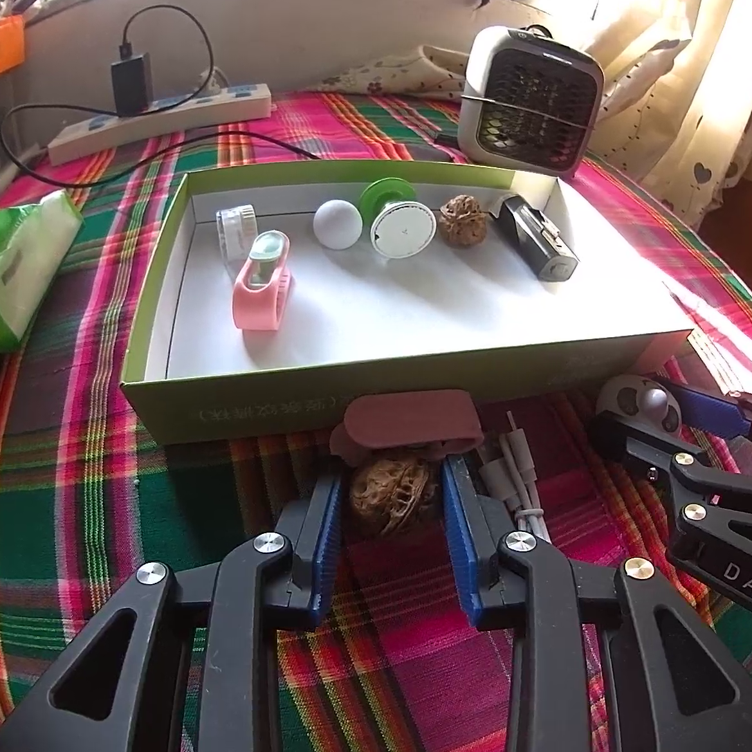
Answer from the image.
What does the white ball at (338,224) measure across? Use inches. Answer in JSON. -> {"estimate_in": 1.0}
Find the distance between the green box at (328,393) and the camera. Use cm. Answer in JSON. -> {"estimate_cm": 11.9}
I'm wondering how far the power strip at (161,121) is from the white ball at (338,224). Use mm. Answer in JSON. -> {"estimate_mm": 290}
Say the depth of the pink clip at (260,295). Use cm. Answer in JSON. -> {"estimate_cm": 14.4}
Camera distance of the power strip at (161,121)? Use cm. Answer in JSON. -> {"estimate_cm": 29.3}
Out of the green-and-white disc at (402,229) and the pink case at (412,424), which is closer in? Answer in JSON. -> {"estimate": "pink case"}
